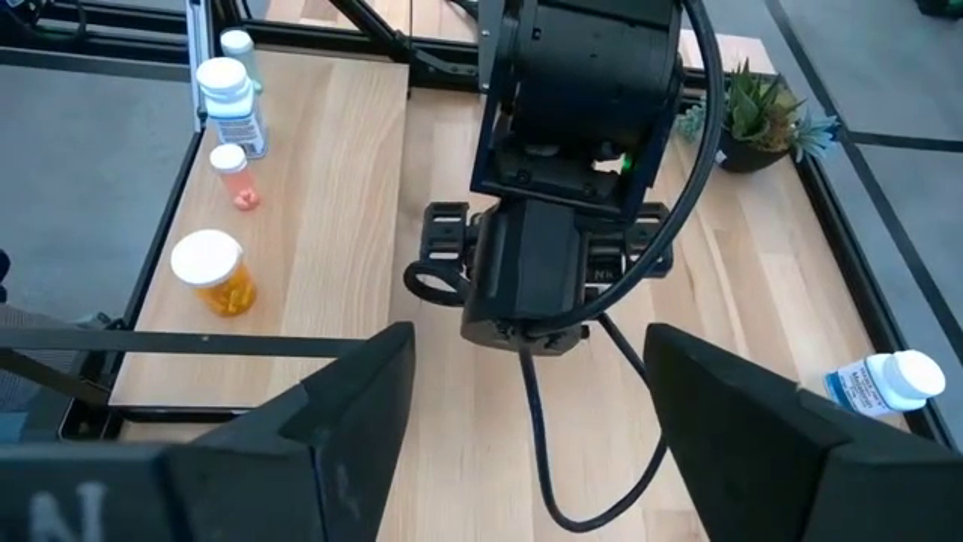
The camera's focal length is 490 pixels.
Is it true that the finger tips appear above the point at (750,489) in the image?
Yes
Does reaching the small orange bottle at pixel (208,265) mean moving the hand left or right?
Left
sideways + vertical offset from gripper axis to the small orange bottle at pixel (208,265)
Left by 204 millimeters, down by 65 millimeters
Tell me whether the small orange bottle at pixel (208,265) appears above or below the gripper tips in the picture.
Above
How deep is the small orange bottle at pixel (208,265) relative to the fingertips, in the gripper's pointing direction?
222 millimeters
